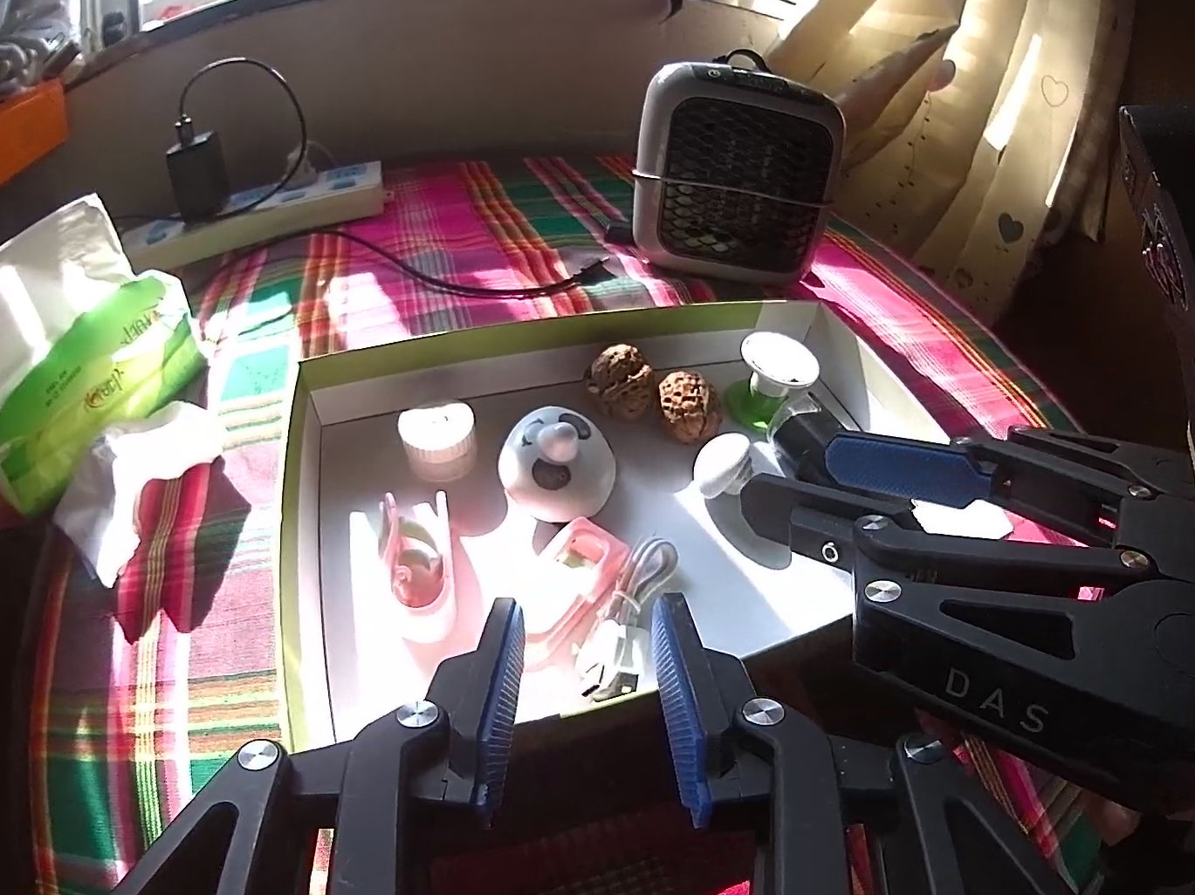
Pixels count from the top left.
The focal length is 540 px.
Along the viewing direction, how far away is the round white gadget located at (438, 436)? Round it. Approx. 18 centimeters
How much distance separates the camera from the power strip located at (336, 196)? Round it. Approx. 33 centimeters
